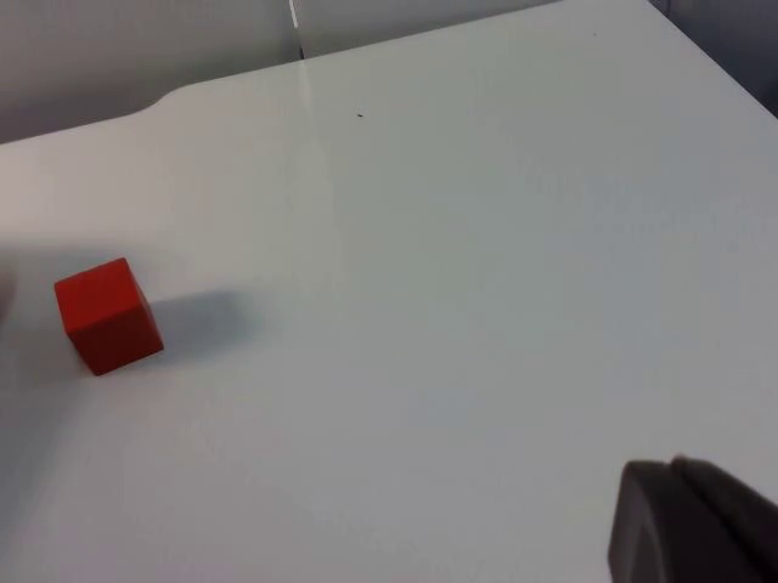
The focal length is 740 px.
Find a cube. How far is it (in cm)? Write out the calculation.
Pixel: (107, 313)
Edge pixels: (86, 271), (125, 365)
Span in pixels = sqrt((125 - 86)^2 + (365 - 271)^2) = 102 px
Real span ≈ 6.9 cm
Depth = focal length * real span / span in pixels = 740 * 6.9 / 102 = 50.1 cm
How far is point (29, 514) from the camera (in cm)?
44.6
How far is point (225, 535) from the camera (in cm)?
42.7
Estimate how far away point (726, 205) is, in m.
0.568
